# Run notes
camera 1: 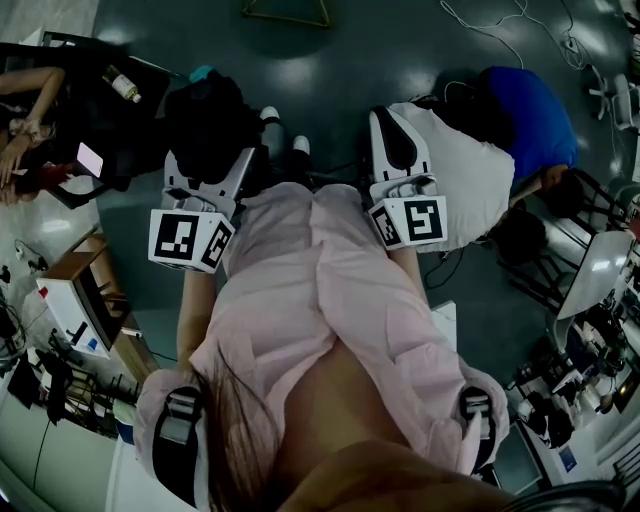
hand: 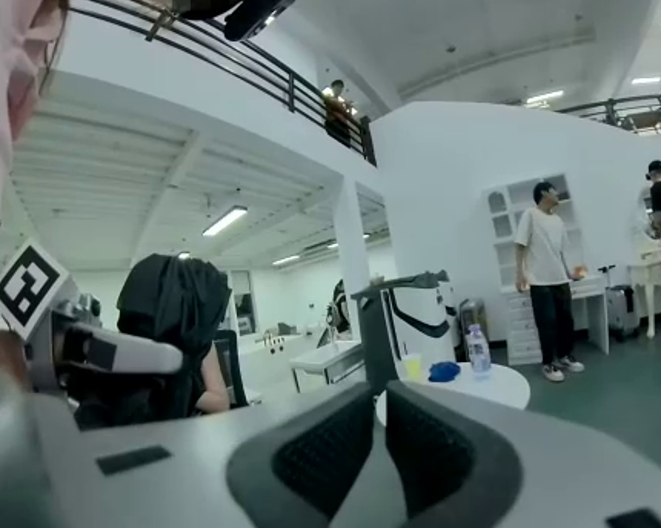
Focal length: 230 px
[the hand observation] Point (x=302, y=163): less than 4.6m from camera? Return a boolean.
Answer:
True
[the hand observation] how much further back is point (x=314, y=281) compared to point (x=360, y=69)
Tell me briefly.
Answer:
About 2.61m further away.
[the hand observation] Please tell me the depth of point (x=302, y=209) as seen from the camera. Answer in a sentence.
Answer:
I'd estimate 3.51m.
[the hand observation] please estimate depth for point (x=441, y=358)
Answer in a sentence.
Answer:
It's 1.50m away.
